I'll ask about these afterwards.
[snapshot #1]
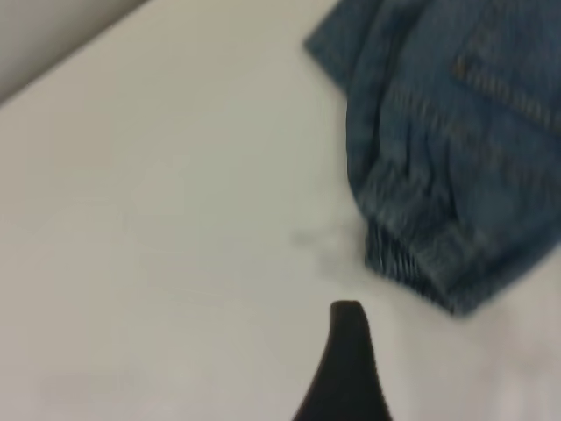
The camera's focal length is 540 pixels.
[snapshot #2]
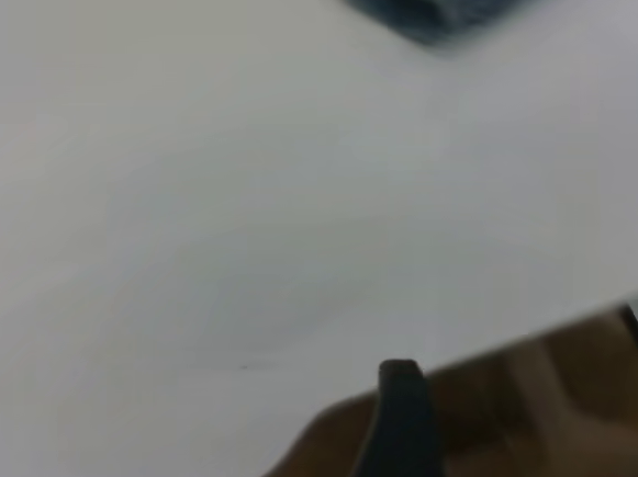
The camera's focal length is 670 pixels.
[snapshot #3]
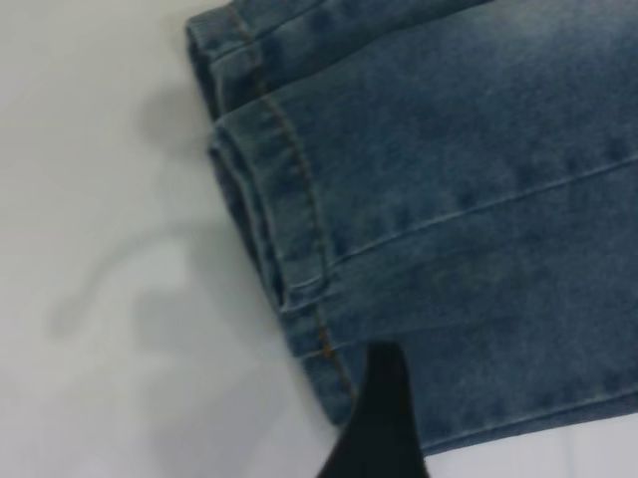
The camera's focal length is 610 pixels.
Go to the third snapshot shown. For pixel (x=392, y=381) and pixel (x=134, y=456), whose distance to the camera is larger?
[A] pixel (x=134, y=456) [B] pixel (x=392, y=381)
[A]
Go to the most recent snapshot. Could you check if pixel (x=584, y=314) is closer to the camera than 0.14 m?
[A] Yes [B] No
[B]
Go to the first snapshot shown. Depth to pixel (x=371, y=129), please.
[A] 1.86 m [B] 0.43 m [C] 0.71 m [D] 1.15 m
[B]
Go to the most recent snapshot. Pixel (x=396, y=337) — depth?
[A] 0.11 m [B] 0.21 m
[B]
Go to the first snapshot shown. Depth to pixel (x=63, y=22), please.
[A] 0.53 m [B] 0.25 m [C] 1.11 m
[A]
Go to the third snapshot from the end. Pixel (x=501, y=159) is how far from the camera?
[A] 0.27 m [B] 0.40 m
[B]
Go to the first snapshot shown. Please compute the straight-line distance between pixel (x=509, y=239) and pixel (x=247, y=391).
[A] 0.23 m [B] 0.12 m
[A]
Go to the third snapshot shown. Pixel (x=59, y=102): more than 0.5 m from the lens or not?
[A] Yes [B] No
[B]
